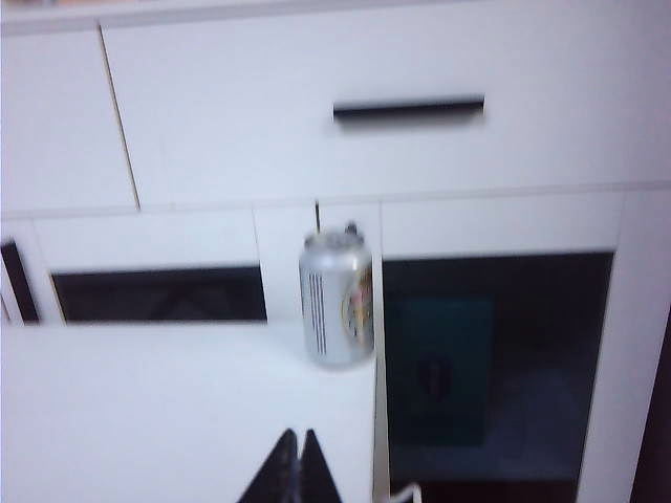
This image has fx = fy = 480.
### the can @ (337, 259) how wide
The can @ (337, 259) is roughly 2.4 inches across.

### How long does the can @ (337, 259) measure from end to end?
Physically, the can @ (337, 259) is about 4.7 inches in length.

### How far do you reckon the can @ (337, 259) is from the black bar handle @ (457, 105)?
A string stretched from the can @ (337, 259) to the black bar handle @ (457, 105) would measure 7.9 inches.

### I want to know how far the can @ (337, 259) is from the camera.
In this image, the depth of the can @ (337, 259) is roughly 15.6 inches.

